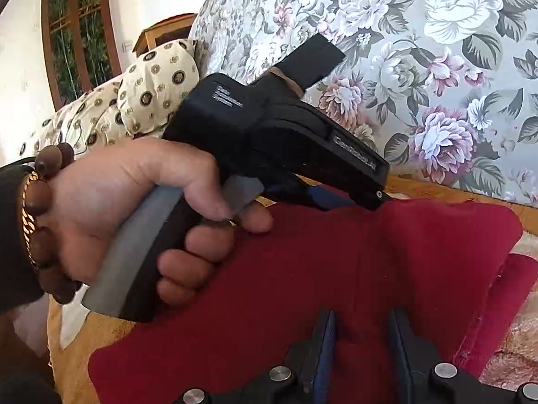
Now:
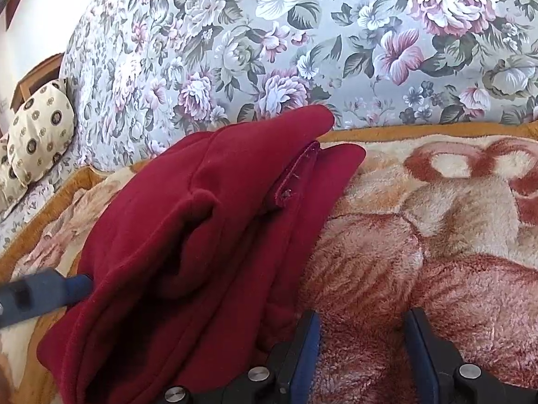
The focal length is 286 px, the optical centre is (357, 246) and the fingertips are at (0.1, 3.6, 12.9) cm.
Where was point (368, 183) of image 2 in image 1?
[535, 310]
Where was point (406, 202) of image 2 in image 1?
out of view
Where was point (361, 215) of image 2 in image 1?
[524, 361]
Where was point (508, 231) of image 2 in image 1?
out of view
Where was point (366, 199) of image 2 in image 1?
[532, 337]
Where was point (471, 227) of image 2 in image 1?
out of view
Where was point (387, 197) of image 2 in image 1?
out of view
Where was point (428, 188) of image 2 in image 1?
out of view
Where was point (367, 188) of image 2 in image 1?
[534, 320]
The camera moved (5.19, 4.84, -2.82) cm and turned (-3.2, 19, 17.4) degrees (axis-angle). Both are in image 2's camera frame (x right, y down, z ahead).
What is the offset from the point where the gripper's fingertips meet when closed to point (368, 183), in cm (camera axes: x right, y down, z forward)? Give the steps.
Match in image 1: (535, 310)
Lens distortion: large, but it has little effect on this depth
With the camera's turn undone = (535, 310) rotated by (3.2, -19, -17.4) degrees = (430, 251)
Shift in y = 251 - 183 = 68 px
Pixels from centre = 251 - 246 = 5 px
Depth = (focal length * move down - pixels from centre * move ahead) / shift = (286 * 4.84 - 5 * (-2.82)) / 68 = (1384.24 - (-14.1)) / 68 = 1398.34 / 68 = 20.6 cm
Right of the camera = (x - centre x) * depth / focal length = (368 - 357) * 20.6 / 286 = 0.8 cm
Down from the camera = (y - centre y) * depth / focal length = (183 - 246) * 20.6 / 286 = -4.5 cm
From the fingertips = (right, down, depth) - fingertips = (0.8, -4.5, 20.6) - (0.1, 3.6, 12.9) = (0.7, -8.1, 7.7) cm
Between the fingers? no
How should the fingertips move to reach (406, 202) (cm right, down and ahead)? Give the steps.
Match in image 1: out of view, so can't triangulate
Estimated depth ≈ 17.8 cm
Right of the camera = (x - centre x) * depth / focal length = (406 - 357) * 17.8 / 286 = 3.0 cm
Down from the camera = (y - centre y) * depth / focal length = (202 - 246) * 17.8 / 286 = -2.7 cm
From the fingertips = (right, down, depth) - fingertips = (3.0, -2.7, 17.8) - (0.1, 3.6, 12.9) = (2.9, -6.3, 4.9) cm
Between the fingers? no
